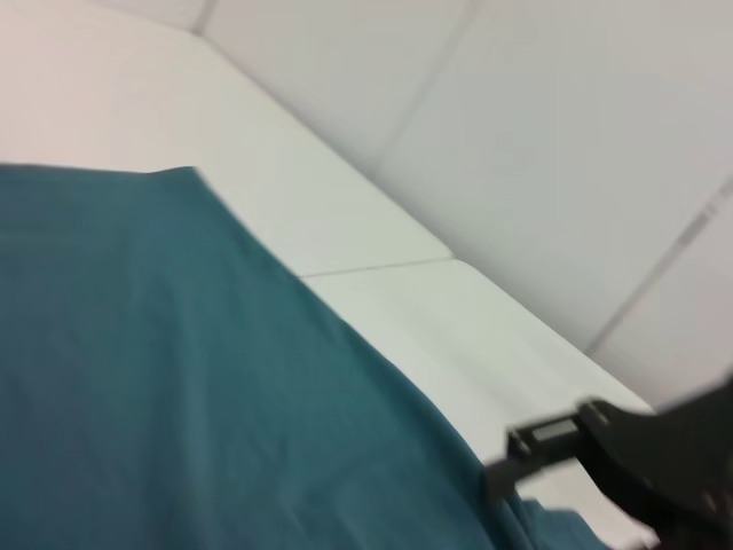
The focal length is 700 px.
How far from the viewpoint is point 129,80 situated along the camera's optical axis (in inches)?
31.45

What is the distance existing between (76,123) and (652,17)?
1.909 ft

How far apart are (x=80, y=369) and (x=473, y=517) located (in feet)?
0.795

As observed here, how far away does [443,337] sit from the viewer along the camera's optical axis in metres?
0.648

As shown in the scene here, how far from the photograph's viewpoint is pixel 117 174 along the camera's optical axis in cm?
58.2

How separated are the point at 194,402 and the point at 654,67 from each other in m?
0.601

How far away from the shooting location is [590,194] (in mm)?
784

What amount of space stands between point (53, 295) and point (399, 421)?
9.18 inches

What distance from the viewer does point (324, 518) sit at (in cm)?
37.0

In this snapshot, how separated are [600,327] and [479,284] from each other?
0.471ft

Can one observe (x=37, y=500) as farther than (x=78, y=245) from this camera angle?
No

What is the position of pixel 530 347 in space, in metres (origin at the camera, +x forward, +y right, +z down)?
(0.733, 0.180, 0.072)

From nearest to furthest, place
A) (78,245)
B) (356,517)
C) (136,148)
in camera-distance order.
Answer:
(356,517) < (78,245) < (136,148)

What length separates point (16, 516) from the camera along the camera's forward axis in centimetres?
28.6

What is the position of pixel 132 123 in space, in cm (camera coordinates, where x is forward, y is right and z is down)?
(69.9, -22.5, -15.5)

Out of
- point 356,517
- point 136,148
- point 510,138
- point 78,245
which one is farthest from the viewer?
point 510,138

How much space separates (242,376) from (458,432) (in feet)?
0.499

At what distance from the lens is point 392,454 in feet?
1.455

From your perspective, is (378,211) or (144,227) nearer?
(144,227)

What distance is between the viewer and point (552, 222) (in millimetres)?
811

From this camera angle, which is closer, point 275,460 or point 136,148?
point 275,460

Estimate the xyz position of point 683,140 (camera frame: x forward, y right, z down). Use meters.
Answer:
(0.728, 0.335, -0.144)

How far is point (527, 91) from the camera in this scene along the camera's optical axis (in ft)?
2.651
